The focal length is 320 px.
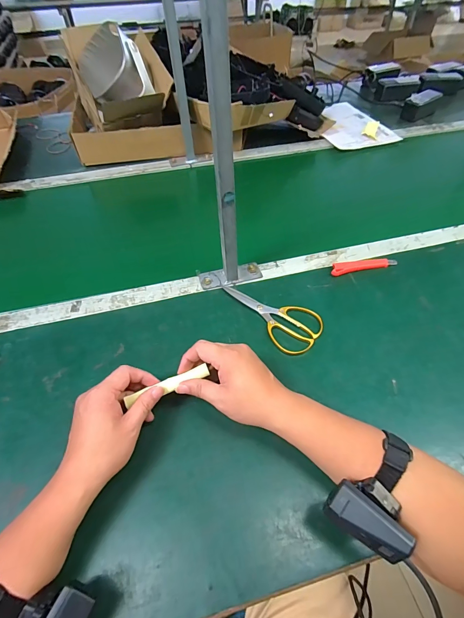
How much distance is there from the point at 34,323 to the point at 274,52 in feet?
8.591

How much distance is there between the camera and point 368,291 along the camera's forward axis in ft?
1.765

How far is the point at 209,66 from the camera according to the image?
0.311 meters

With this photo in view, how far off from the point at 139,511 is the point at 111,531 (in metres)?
0.032

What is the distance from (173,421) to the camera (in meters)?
0.397

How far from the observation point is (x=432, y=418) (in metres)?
0.402

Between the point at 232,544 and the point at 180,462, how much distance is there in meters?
0.099

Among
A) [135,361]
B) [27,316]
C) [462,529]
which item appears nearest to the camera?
[462,529]

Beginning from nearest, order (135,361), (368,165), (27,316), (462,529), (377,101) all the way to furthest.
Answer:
(462,529) < (135,361) < (27,316) < (368,165) < (377,101)

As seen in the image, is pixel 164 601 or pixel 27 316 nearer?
pixel 164 601

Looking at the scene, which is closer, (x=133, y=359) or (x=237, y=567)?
(x=237, y=567)

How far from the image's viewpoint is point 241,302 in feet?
1.699

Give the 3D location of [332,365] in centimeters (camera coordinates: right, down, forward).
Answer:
(14.4, 8.1, 44.8)

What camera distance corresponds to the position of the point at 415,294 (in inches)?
21.00

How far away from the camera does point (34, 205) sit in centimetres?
80.6

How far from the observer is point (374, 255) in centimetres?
58.5

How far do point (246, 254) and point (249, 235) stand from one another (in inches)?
2.67

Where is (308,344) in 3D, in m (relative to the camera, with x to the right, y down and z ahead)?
(0.113, 0.052, 0.464)

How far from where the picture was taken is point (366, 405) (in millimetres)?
413

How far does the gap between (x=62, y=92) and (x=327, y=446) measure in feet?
6.240

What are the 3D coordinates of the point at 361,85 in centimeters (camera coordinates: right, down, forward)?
(47.4, -81.8, 115.2)

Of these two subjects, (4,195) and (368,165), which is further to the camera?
(368,165)

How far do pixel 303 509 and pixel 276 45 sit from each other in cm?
280.0
